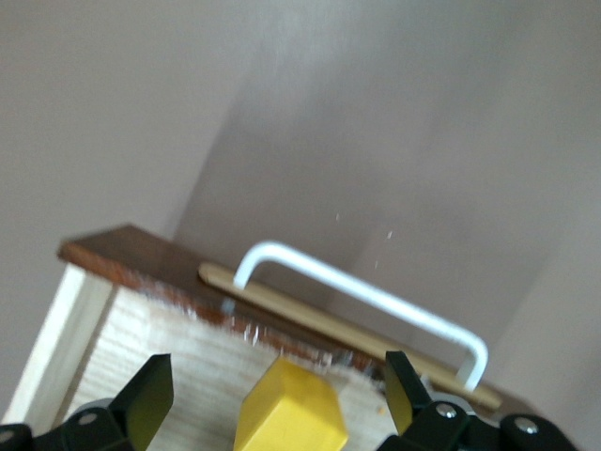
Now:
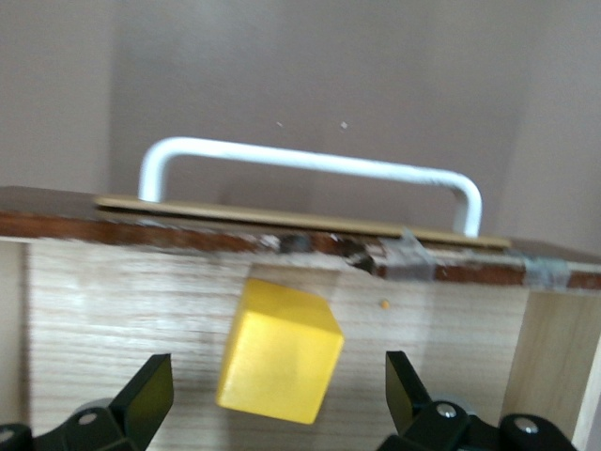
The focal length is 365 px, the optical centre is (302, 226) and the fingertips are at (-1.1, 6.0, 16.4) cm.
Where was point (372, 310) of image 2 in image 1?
[369, 411]
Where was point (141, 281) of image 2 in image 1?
[198, 329]
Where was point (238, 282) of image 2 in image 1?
[273, 355]
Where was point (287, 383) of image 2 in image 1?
out of view
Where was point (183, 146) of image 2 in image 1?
[276, 253]
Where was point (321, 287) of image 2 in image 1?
[336, 380]
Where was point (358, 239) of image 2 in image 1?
[387, 370]
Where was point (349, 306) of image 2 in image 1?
[353, 402]
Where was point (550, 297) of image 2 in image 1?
out of view
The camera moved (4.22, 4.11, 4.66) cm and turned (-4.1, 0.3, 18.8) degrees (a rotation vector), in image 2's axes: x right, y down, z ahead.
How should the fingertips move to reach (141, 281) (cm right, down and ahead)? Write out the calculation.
Match in image 1: (198, 329)
Lens distortion: small
Without the rotation = (198, 329) rotated by (4.1, -0.3, -18.8) degrees = (232, 329)
Disparity in x = 232 - 141 = 91 px
Pixels from centre = 232 - 302 = -70 px
Depth = (focal length * move right - pixels from centre * move ahead) / disparity = (365 * 4.22 - (-70) * 4.66) / 91 = (1540.3 - (-326.2)) / 91 = 1866.5 / 91 = 20.5 cm
Right of the camera: about -9.2 cm
Down from the camera: about 3.1 cm
From the fingertips = (right, down, depth) - fingertips = (-9.2, 3.1, 20.5) - (-1.1, 6.0, 16.4) = (-8.1, -2.9, 4.1) cm
If I closed now, would that point be between the fingertips? no
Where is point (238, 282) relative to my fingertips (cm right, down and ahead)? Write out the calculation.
Match in image 1: (273, 355)
Lens distortion: small
Without the rotation = (273, 355) rotated by (4.1, -0.3, -18.8) degrees = (310, 329)
Disparity in x = 310 - 238 = 72 px
Pixels from centre = 310 - 302 = 8 px
Depth = (focal length * move right - pixels from centre * move ahead) / disparity = (365 * 4.22 - 8 * 4.66) / 72 = (1540.3 - 37.28) / 72 = 1503.02 / 72 = 20.9 cm
Right of the camera = (x - centre x) * depth / focal length = (238 - 302) * 20.9 / 365 = -3.7 cm
Down from the camera = (y - centre y) * depth / focal length = (282 - 226) * 20.9 / 365 = 3.2 cm
From the fingertips = (right, down, depth) - fingertips = (-3.7, 3.2, 20.9) - (-1.1, 6.0, 16.4) = (-2.6, -2.8, 4.5) cm
If I closed now, would that point be between the fingertips? no
